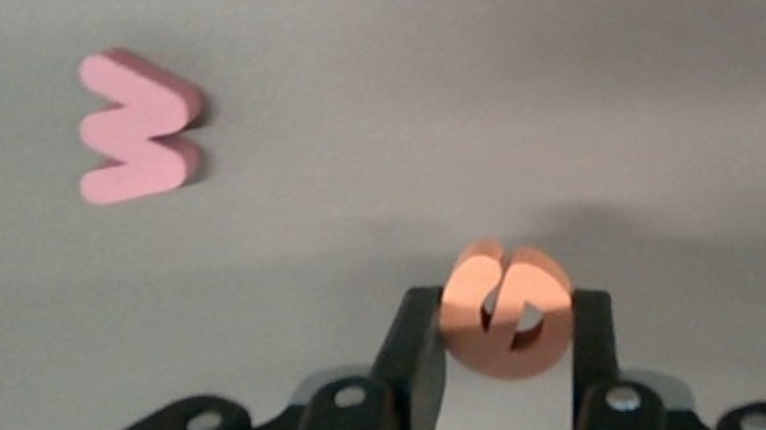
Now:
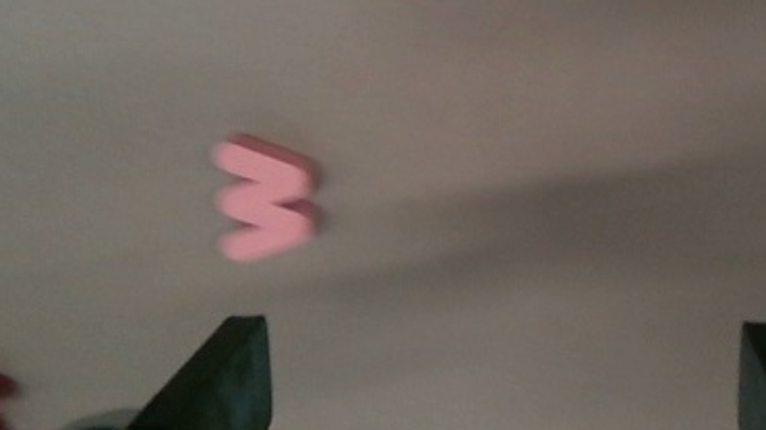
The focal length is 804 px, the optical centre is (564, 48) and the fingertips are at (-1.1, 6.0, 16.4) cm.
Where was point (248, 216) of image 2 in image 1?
[108, 148]
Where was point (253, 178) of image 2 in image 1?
[124, 103]
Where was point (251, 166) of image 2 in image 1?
[123, 87]
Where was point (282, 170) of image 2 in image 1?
[161, 97]
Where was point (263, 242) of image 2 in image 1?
[124, 182]
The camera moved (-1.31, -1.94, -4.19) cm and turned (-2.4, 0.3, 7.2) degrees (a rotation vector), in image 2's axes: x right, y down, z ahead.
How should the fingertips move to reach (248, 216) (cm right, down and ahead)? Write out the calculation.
In image 1: (108, 148)
Lens distortion: small
With the camera's turn undone = (108, 148) rotated by (2.4, -0.3, -7.2) degrees = (119, 171)
Parallax in x = 119 - 248 = -129 px
Pixels from centre = 119 - 564 = -445 px
Depth = (focal length * move right - pixels from centre * move ahead) / parallax = (804 * (-1.31) - (-445) * (-4.19)) / (-129) = (-1053.24 - 1864.55) / (-129) = -2917.79 / (-129) = 22.6 cm
Right of the camera = (x - centre x) * depth / focal length = (248 - 564) * 22.6 / 804 = -8.9 cm
Down from the camera = (y - centre y) * depth / focal length = (216 - 48) * 22.6 / 804 = 4.7 cm
Offset = (right, down, depth) - fingertips = (-8.9, 4.7, 22.6) - (-1.1, 6.0, 16.4) = (-7.8, -1.3, 6.2) cm
Between the fingers? no
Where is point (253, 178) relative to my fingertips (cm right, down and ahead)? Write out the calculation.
In image 1: (124, 103)
Lens distortion: small
With the camera's turn undone = (124, 103) rotated by (2.4, -0.3, -7.2) degrees = (128, 124)
Parallax in x = 128 - 253 = -125 px
Pixels from centre = 128 - 564 = -436 px
Depth = (focal length * move right - pixels from centre * move ahead) / parallax = (804 * (-1.31) - (-436) * (-4.19)) / (-125) = (-1053.24 - 1826.84) / (-125) = -2880.08 / (-125) = 23.0 cm
Right of the camera = (x - centre x) * depth / focal length = (253 - 564) * 23.0 / 804 = -8.9 cm
Down from the camera = (y - centre y) * depth / focal length = (178 - 48) * 23.0 / 804 = 3.7 cm
Offset = (right, down, depth) - fingertips = (-8.9, 3.7, 23.0) - (-1.1, 6.0, 16.4) = (-7.8, -2.3, 6.6) cm
Between the fingers? no
